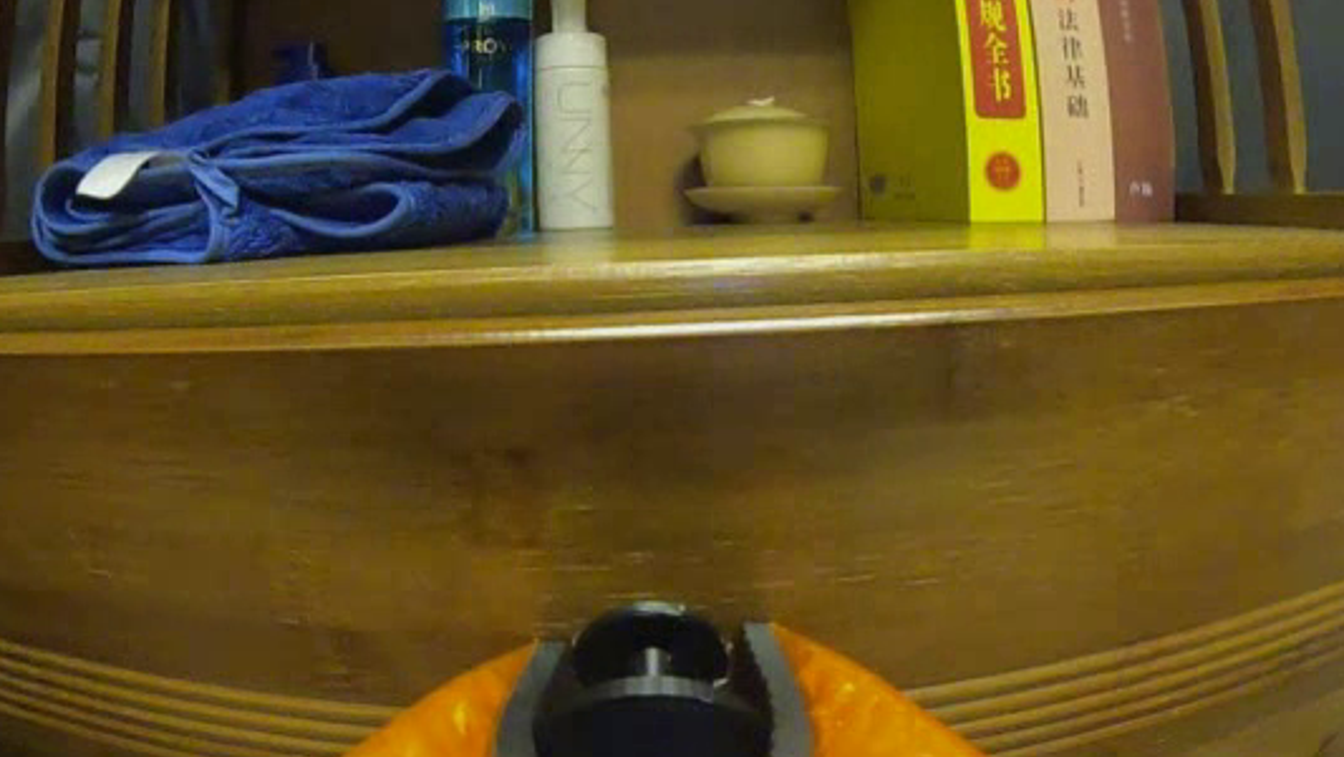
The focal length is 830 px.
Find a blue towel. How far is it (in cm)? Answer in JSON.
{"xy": [336, 165], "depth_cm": 25.6}
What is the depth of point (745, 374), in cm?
16.5
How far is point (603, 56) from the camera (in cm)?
47.6
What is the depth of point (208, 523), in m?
0.163
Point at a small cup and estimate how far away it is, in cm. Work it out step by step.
Location: (762, 145)
Opposite edges: (699, 143), (825, 143)
Size in pixels = 825 - 699 = 126 px
Actual size: about 7.0 cm
Distance from the camera = focal length * actual size / size in pixels = 830 * 7.0 / 126 = 46.1 cm
